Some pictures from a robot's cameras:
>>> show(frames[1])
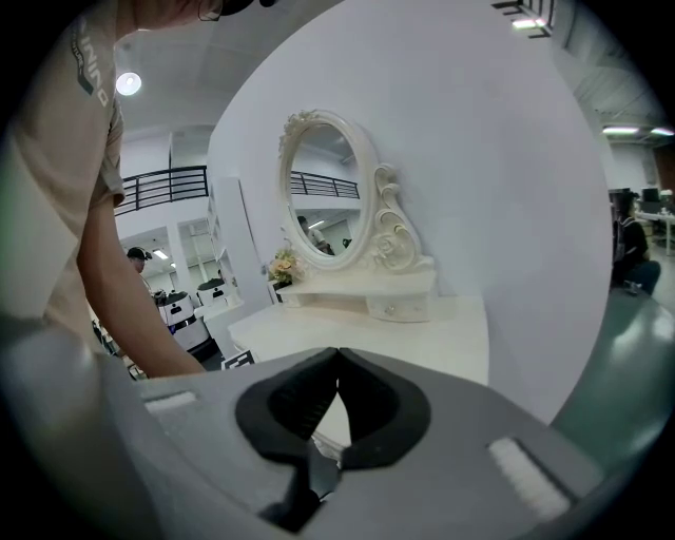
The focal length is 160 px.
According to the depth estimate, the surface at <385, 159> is 0.468 m from the camera.
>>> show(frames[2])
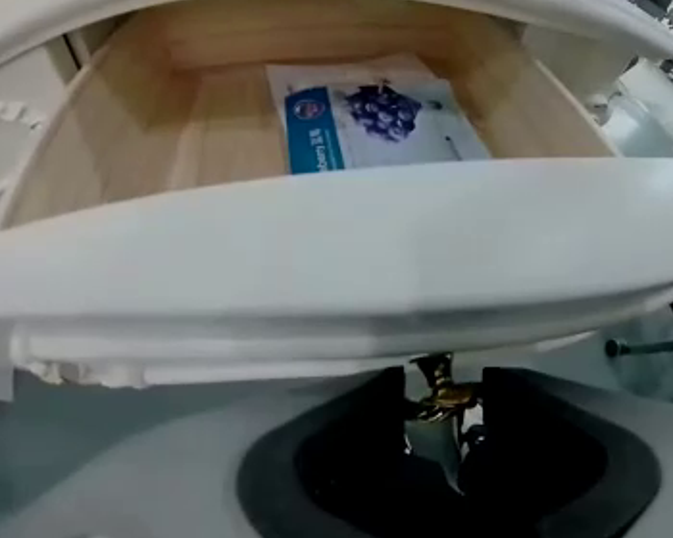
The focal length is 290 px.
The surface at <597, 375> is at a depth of 0.676 m.
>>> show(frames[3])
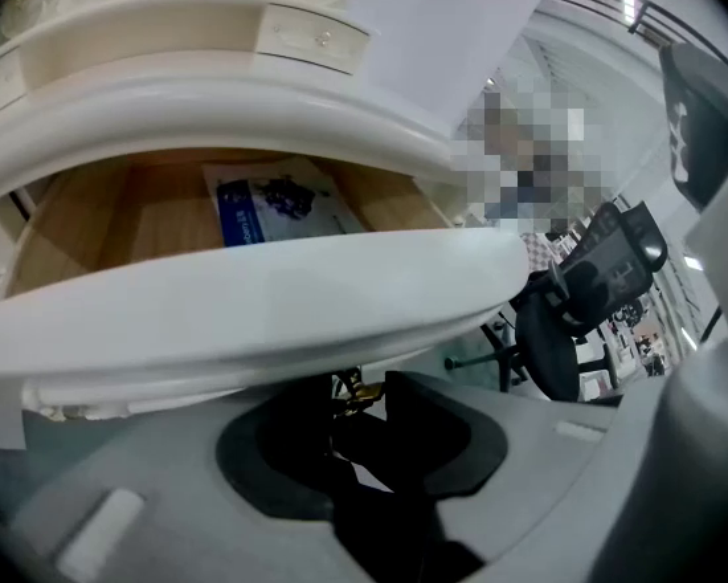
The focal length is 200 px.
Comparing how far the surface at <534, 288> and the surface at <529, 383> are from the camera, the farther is the surface at <529, 383>.
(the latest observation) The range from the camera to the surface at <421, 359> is 0.988 m.
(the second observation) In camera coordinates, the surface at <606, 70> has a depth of 0.155 m.
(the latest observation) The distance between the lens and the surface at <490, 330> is 1.150 m.
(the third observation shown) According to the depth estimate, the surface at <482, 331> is 1.308 m from the camera.
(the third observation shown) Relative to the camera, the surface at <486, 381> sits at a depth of 1.109 m.
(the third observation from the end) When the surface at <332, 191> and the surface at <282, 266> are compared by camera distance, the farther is the surface at <282, 266>.
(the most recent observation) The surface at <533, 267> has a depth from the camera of 1.922 m.
